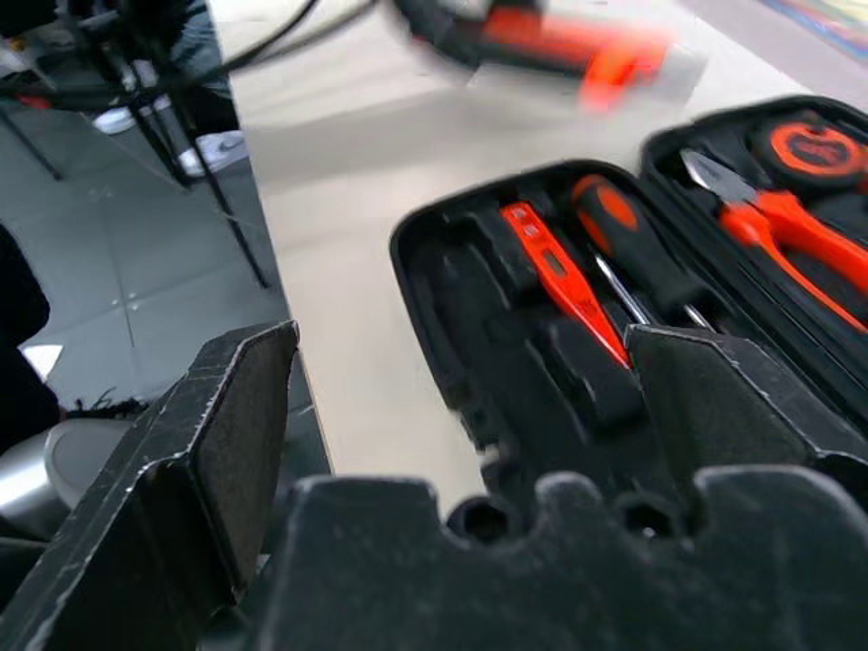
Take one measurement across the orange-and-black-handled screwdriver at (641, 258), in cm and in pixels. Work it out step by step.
Physical size ≈ 2.2 cm
Endpoints: (625, 272), (661, 243)
Apparent size = √((661 − 625)² + (272 − 243)²) = 46 px
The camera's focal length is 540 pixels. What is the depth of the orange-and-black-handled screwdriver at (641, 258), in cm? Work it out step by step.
Distance from the camera = focal length × physical size ÷ apparent size = 540 × 2.2 ÷ 46 = 25.8 cm
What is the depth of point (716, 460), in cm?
7.4
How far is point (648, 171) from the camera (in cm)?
28.6
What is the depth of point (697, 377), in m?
0.079
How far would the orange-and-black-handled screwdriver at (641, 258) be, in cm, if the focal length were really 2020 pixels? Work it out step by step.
Distance from the camera = focal length × physical size ÷ apparent size = 2020 × 2.2 ÷ 46 = 96.6 cm
